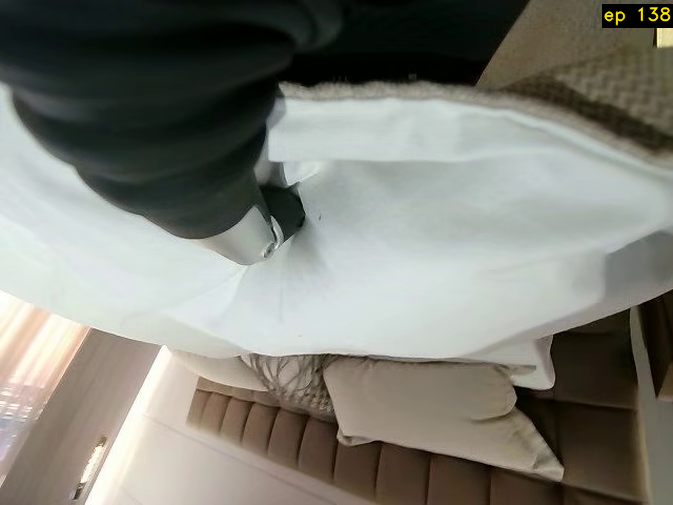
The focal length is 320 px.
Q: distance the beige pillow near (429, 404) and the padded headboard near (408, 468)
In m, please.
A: 0.389
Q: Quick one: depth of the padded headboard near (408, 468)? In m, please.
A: 1.157
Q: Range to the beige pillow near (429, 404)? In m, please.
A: 0.948
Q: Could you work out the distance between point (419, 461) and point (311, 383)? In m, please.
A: 0.460
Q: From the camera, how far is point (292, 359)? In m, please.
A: 1.182
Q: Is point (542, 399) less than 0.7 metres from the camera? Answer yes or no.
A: no
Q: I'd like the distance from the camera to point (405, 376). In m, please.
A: 0.975
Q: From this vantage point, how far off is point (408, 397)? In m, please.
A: 0.982
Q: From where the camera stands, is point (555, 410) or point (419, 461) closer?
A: point (555, 410)
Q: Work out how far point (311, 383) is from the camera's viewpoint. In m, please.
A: 1.189
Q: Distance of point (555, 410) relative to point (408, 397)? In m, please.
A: 0.438
